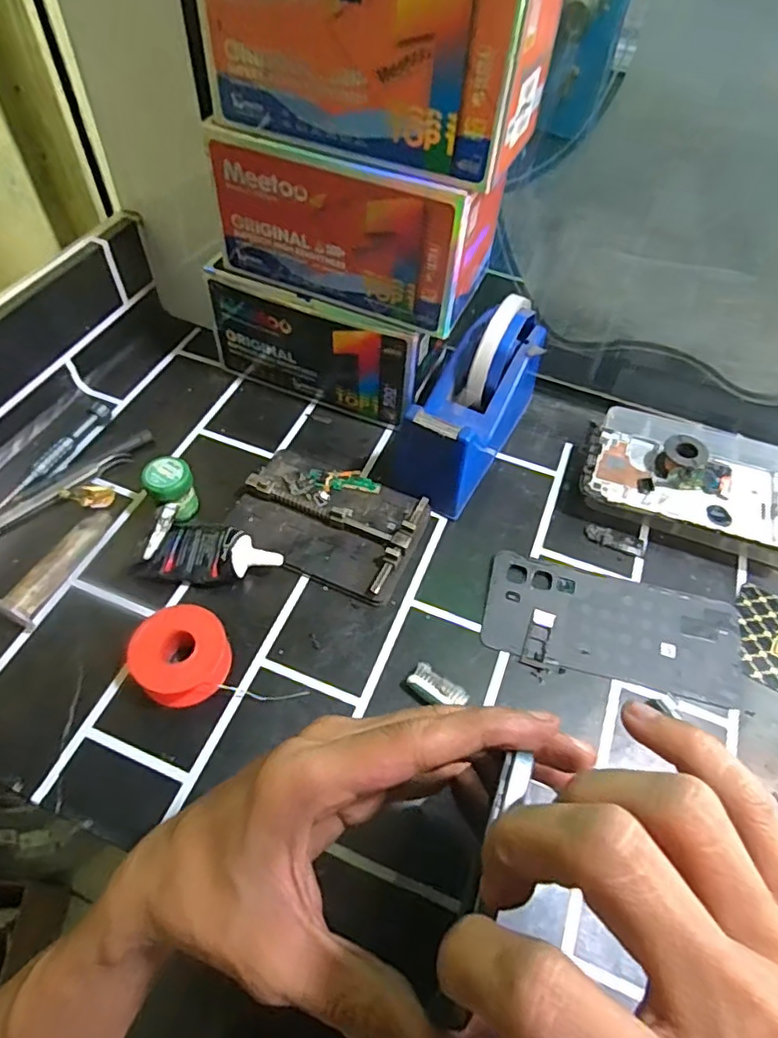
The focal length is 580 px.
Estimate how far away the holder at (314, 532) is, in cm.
41.7
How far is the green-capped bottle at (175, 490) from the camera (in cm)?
41.2
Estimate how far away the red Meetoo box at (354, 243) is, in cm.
39.9
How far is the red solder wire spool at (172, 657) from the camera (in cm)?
34.8
